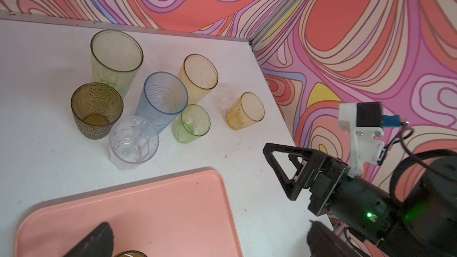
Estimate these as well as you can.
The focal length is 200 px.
Prompt: Does the brown tumbler seen at (x=97, y=110) lie on the left-hand or right-hand side of the gripper?
Response: Left

Prompt: how much further does the gripper need to advance to be level with the brown tumbler seen at (x=97, y=110)
Measure in m.
Response: 0.311 m

